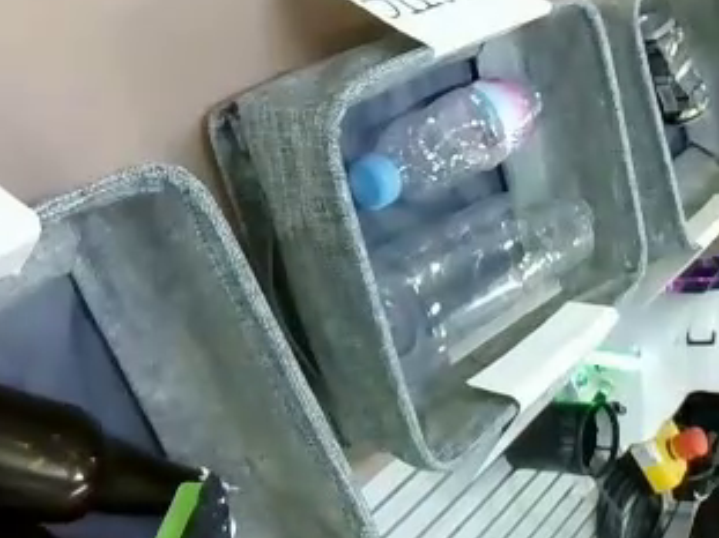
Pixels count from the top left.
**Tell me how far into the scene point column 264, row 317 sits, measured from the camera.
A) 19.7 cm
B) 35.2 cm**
B) 35.2 cm

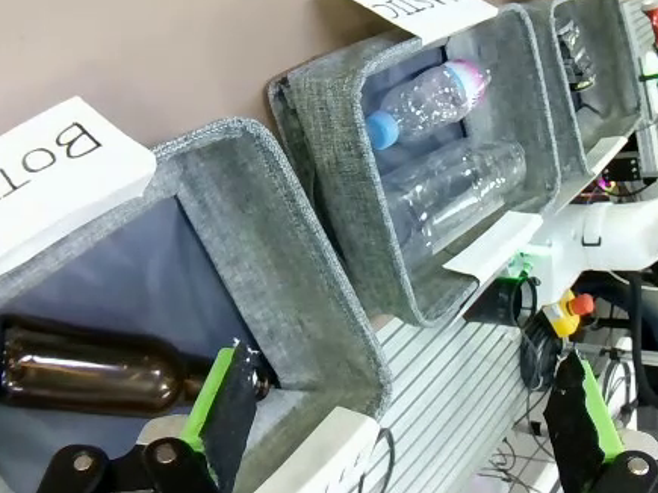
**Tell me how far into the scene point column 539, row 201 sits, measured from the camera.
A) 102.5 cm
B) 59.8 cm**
B) 59.8 cm

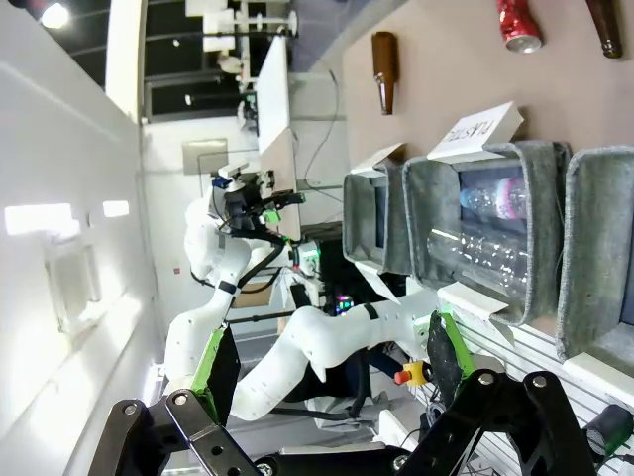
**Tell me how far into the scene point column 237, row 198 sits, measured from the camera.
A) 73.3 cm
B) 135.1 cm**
A) 73.3 cm

